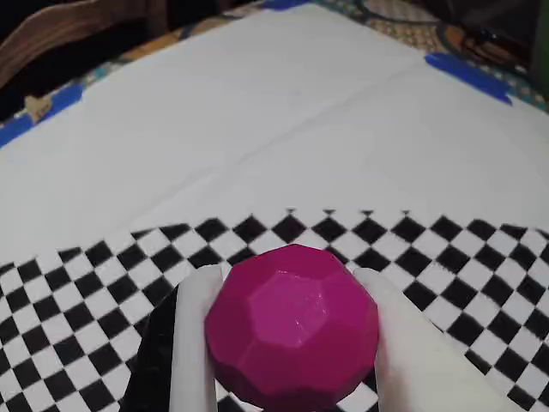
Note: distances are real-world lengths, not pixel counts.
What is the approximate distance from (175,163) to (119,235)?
85 millimetres

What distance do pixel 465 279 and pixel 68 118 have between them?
0.415 m

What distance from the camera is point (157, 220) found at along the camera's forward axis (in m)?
0.339

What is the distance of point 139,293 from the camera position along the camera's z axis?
29.3 centimetres

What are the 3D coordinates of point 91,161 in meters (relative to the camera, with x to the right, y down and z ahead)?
(-0.199, -0.037, 0.388)

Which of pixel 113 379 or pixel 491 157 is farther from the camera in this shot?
pixel 491 157

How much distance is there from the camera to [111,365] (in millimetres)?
253

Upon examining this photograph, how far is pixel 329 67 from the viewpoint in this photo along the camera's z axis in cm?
49.1

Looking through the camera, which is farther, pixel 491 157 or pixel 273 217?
pixel 491 157

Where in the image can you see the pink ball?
[292,326]

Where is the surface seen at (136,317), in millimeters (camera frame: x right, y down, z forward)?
(-112, 74, 280)

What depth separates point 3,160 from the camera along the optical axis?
1.290 feet

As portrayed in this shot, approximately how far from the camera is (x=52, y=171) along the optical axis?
380mm

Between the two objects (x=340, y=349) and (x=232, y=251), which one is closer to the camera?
(x=340, y=349)

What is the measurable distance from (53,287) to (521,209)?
36.2 centimetres

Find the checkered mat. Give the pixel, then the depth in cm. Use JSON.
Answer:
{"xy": [78, 318], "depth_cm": 27.5}

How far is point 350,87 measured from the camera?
1.512 ft

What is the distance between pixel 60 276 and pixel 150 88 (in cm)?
24.7

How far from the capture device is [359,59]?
503mm
